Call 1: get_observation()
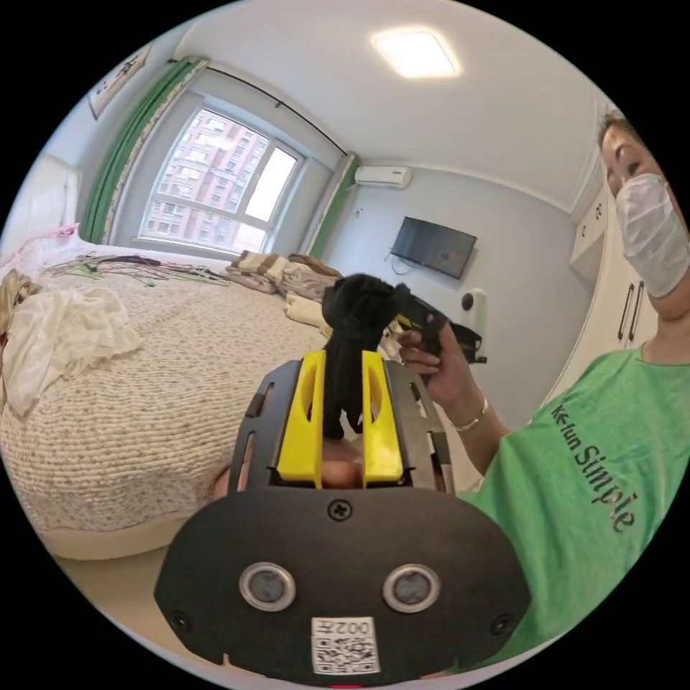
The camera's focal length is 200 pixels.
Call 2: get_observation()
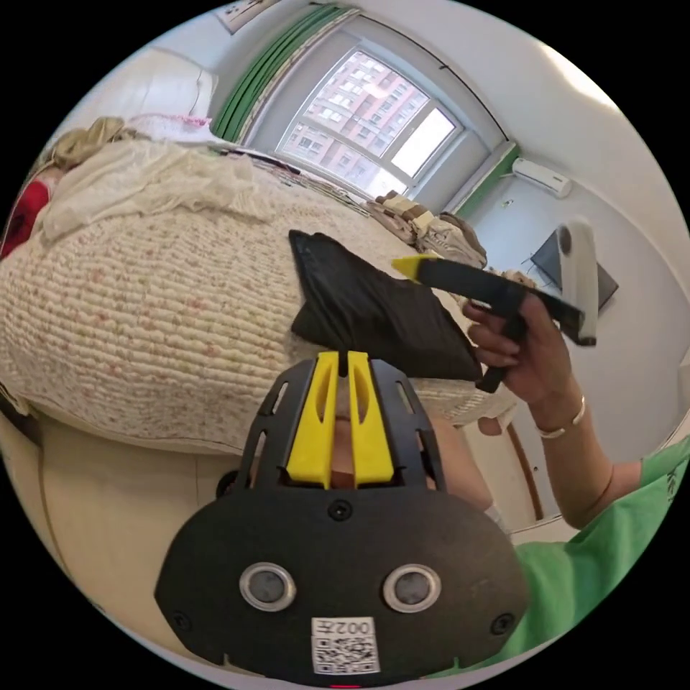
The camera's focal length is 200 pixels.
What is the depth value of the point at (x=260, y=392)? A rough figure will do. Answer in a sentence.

Seen from the camera, the point at (x=260, y=392) lies at a depth of 0.2 m.

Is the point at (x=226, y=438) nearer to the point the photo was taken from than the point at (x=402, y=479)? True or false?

False.

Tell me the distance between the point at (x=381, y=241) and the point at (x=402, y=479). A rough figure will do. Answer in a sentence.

From the point at (x=381, y=241) to the point at (x=402, y=479) it is 0.8 m.

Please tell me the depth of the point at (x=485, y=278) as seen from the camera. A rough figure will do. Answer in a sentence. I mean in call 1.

The camera's distance to the point at (x=485, y=278) comes out to 2.0 m.

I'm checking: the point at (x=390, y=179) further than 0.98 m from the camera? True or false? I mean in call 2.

True.

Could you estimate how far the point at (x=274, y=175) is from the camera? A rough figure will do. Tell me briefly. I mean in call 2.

The depth of the point at (x=274, y=175) is 0.7 m.

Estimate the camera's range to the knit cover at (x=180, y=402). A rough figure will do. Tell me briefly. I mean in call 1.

The depth of the knit cover at (x=180, y=402) is 0.3 m.

